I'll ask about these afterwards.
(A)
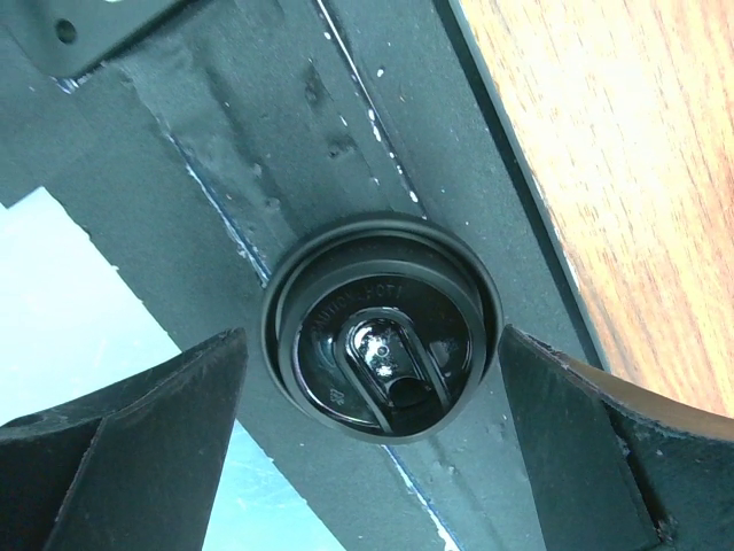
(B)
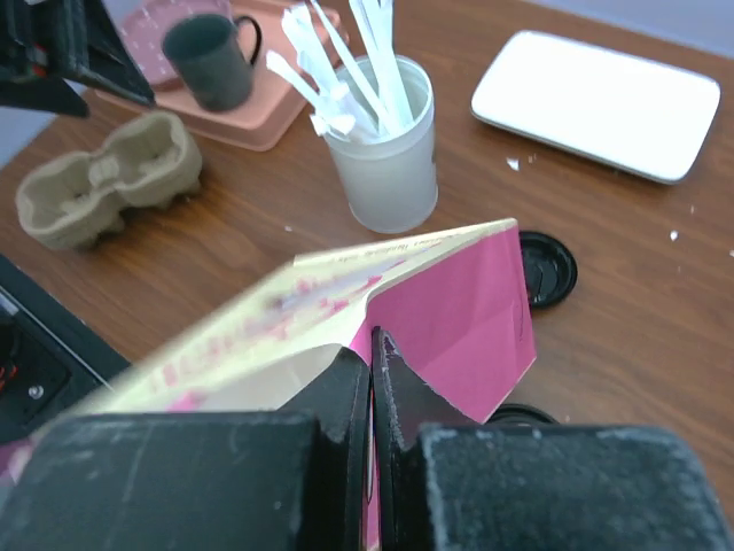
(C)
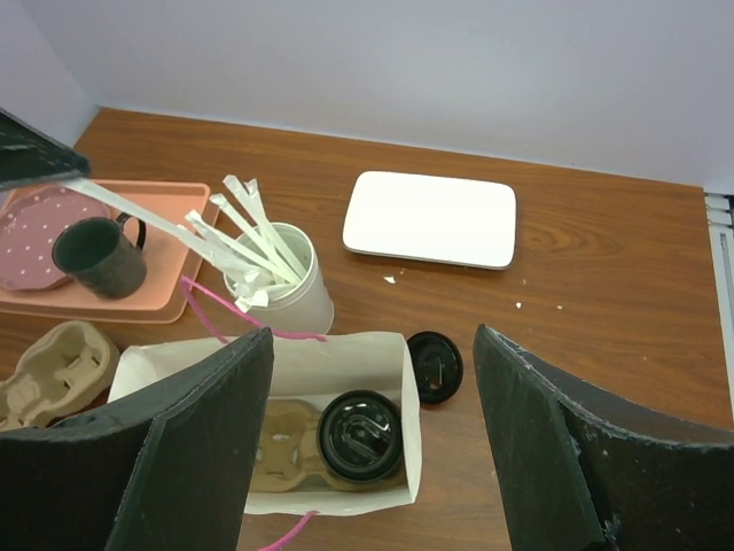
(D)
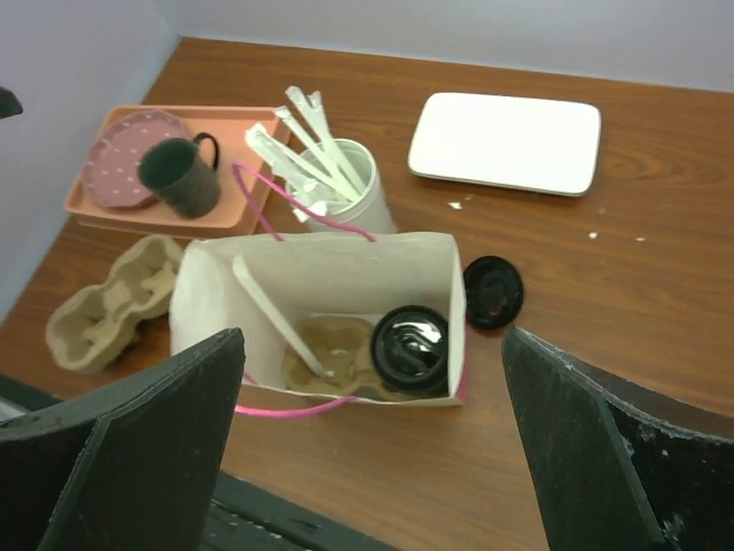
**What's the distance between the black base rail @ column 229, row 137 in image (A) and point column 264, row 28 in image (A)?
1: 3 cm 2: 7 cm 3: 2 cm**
1

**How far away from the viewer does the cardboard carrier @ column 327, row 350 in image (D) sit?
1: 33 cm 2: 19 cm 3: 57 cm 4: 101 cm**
3

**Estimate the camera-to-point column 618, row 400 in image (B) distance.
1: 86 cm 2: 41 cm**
2

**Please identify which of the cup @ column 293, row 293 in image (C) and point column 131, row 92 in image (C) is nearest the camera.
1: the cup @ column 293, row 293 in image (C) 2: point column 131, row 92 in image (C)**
1

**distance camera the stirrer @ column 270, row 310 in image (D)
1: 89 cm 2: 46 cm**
2

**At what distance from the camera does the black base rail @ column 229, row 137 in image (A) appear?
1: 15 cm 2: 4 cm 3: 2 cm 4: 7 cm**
1

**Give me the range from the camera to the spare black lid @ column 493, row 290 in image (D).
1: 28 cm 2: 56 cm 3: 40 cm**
2

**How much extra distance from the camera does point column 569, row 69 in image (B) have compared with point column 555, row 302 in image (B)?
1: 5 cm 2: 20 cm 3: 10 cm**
3

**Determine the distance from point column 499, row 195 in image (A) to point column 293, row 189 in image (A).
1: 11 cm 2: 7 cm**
2

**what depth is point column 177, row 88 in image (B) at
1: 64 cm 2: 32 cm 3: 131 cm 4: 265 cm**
1

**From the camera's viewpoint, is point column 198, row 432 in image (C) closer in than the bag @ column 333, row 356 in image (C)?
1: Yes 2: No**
1

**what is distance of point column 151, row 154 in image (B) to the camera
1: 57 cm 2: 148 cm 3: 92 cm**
1

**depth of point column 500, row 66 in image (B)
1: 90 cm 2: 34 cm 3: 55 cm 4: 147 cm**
3

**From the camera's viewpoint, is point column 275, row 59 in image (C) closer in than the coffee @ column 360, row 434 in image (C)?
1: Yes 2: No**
2

